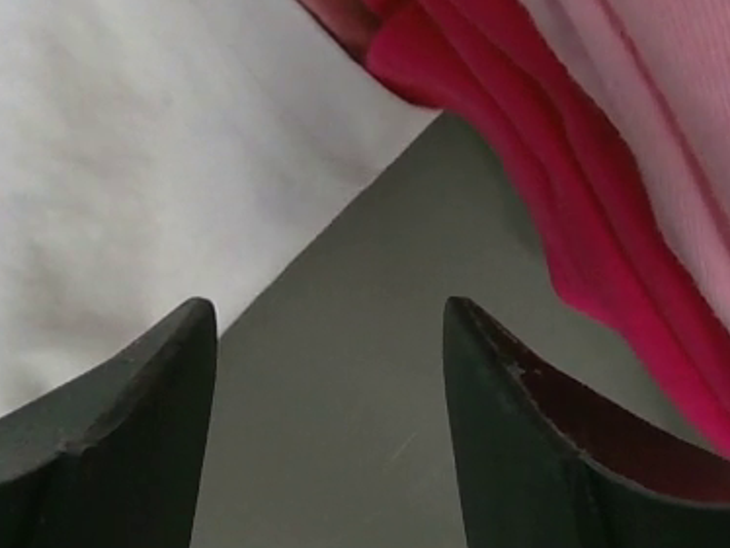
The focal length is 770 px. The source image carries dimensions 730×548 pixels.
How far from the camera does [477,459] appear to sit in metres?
0.117

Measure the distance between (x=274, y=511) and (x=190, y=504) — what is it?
0.103m

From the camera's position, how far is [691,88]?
0.076m

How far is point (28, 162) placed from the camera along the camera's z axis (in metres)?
0.191

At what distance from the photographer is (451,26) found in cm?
11.0

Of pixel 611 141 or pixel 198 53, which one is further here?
pixel 198 53

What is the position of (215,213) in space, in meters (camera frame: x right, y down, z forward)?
(-0.037, -0.015, 0.188)

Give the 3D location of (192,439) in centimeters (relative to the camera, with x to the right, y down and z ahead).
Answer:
(-2.8, 2.6, 12.4)

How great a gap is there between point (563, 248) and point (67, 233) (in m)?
0.127

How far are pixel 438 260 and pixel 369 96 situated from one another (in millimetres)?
42

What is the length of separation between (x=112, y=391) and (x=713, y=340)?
0.086m

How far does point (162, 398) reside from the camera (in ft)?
0.333

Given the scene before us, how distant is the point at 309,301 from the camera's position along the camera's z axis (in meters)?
0.194

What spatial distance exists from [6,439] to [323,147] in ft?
0.357

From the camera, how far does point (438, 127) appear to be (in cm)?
17.0

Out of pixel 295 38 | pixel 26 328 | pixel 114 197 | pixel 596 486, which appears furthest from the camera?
pixel 26 328

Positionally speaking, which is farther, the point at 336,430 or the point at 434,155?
the point at 336,430

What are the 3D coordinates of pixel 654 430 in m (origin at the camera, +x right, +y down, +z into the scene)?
(0.033, 0.018, 0.089)

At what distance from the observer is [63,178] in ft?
0.628

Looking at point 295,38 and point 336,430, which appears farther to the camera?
point 336,430

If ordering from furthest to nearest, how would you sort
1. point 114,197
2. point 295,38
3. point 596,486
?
point 114,197
point 295,38
point 596,486

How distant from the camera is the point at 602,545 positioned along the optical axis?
64mm
